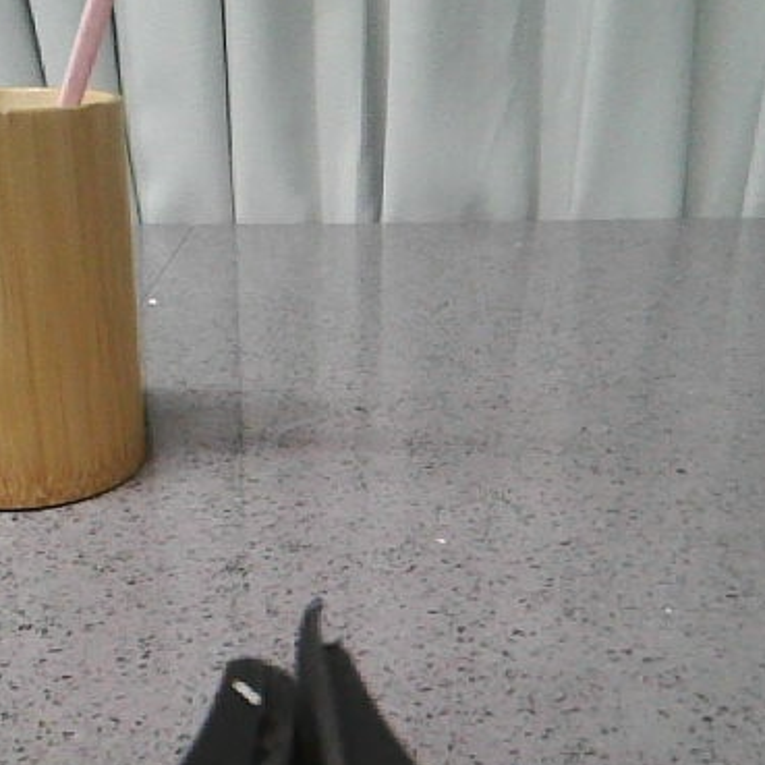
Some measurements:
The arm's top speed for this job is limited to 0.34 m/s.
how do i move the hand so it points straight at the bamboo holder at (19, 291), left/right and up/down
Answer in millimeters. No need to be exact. 84 millimetres left, then 6 millimetres up.
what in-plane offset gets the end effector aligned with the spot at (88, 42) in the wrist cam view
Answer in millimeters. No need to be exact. 59 millimetres left, then 78 millimetres up.
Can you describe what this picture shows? A dark gripper points over a speckled grey surface, with a wooden cylindrical container holding a pink stick on the left and a pale curtain behind.
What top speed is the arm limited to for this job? 0.34 m/s
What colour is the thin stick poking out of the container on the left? The thin stick is pink.
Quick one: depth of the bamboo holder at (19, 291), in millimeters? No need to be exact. Around 321 millimetres.
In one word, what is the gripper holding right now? Nothing
